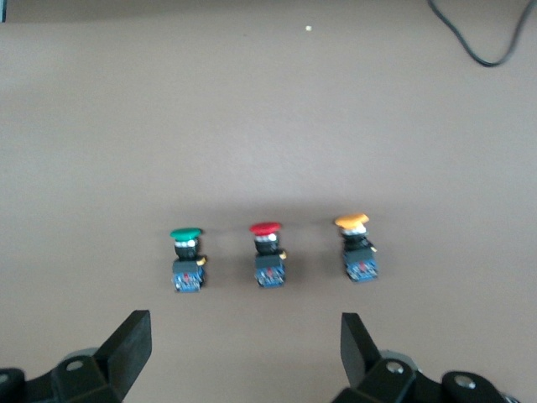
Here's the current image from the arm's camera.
From the jaws, how far left or right is the green-capped button at pixel column 181, row 234? Round it. Don't use digits. -> Left ten centimetres
How much does the wrist need to advance for the fingertips to be even with the green-capped button at pixel column 181, row 234? Round it. Don't use digits. -> Twenty-four centimetres
What's the distance from the claw tips to the red-capped button at pixel column 262, row 228? Round it. Don't use digits. -> Twenty-four centimetres
